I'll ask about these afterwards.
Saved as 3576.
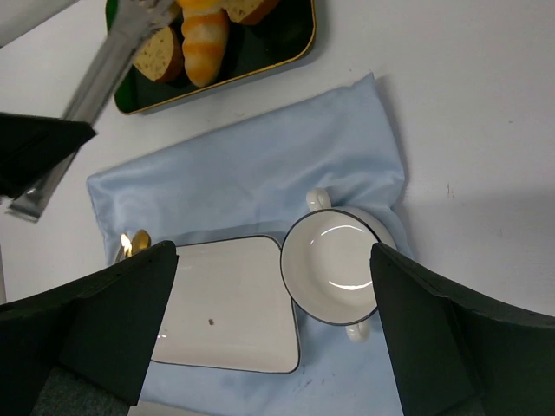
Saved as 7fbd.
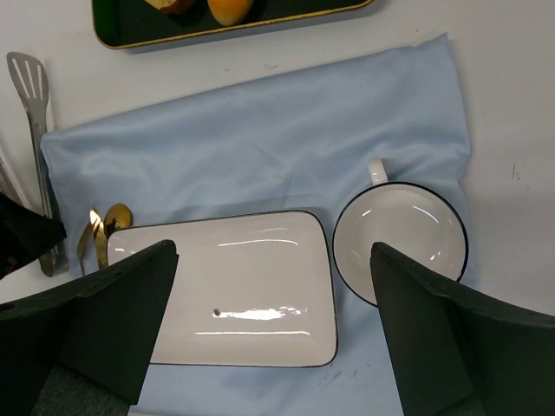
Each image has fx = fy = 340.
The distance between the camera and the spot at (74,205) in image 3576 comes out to 582 mm.
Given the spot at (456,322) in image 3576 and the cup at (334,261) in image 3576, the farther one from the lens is the cup at (334,261) in image 3576.
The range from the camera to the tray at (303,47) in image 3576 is 360 mm.
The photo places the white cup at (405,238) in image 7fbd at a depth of 307 mm.
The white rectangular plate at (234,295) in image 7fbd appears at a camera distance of 360 mm.
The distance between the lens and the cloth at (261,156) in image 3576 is 391 mm.
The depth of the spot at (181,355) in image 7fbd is 374 mm.
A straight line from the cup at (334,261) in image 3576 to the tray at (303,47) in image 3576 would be 226 mm long.
